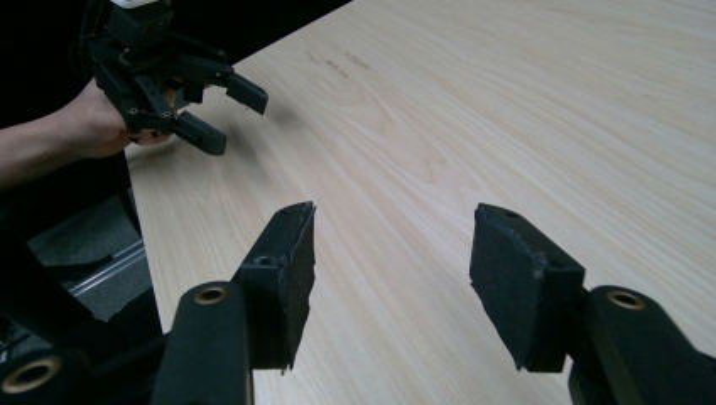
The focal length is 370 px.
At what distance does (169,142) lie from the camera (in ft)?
1.405

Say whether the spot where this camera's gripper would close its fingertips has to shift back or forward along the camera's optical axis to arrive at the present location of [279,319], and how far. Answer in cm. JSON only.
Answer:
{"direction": "back", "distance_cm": 4.0}

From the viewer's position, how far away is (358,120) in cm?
36.7

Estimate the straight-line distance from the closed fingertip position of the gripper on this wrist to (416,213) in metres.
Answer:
0.175

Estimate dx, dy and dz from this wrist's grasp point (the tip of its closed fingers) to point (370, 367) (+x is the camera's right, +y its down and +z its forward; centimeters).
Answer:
(-0.1, 9.4, 11.2)

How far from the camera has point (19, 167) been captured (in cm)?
35.5

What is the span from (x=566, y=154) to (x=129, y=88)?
1.141 ft

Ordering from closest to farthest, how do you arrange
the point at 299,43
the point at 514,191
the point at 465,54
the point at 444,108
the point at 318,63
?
1. the point at 514,191
2. the point at 444,108
3. the point at 465,54
4. the point at 318,63
5. the point at 299,43

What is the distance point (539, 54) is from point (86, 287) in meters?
1.462

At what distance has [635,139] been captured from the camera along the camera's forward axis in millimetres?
275

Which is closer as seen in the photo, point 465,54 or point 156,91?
point 156,91

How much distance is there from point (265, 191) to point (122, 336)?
224mm

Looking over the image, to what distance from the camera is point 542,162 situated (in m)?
0.282

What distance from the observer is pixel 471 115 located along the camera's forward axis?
33.1 cm

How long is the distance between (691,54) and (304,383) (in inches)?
16.04

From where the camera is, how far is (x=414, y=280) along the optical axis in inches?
9.86

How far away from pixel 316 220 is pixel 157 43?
0.208m

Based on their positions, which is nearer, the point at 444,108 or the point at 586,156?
the point at 586,156

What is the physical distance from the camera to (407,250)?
0.266 m

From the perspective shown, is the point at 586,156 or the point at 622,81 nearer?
the point at 586,156

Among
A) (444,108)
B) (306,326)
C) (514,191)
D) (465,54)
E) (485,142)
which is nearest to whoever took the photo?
(306,326)

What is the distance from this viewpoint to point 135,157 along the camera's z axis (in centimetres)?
42.6

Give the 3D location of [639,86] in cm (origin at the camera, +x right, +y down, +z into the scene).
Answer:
(23.6, -9.7, 30.5)

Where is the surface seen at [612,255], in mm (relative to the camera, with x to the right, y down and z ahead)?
(159, 33, 228)

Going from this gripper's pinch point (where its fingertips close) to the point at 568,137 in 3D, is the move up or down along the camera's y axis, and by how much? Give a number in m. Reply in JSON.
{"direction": "up", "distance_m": 0.058}

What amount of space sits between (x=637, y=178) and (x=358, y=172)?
0.679 feet

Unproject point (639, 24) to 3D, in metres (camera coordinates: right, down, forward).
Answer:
(0.272, -0.172, 0.352)
